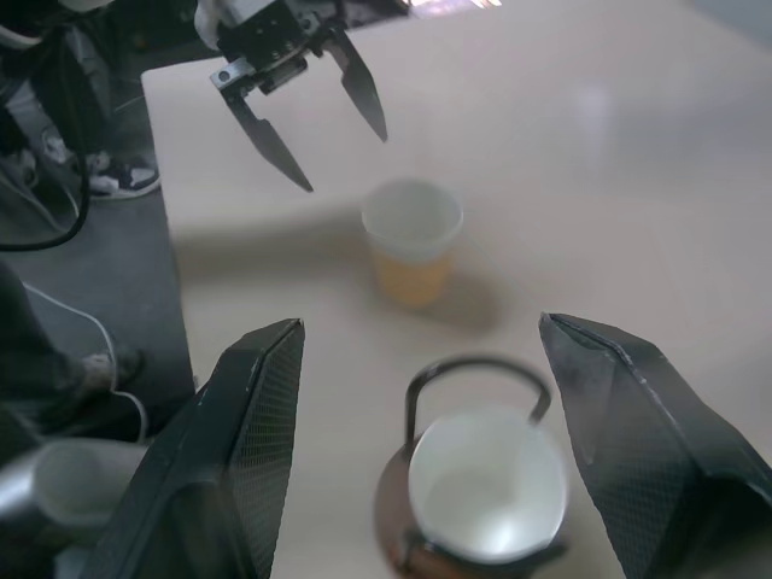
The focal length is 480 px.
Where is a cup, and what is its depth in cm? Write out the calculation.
Pixel: (411, 217)
Opposite edges: (393, 298), (420, 181)
Apparent size = √((420 − 393)² + (298 − 181)²) = 120 px
Physical size ≈ 9.2 cm
Distance = focal length × physical size ÷ apparent size = 480 × 9.2 ÷ 120 = 36.8 cm
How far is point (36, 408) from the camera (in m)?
0.956
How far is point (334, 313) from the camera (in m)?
0.386
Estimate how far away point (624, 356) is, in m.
0.073
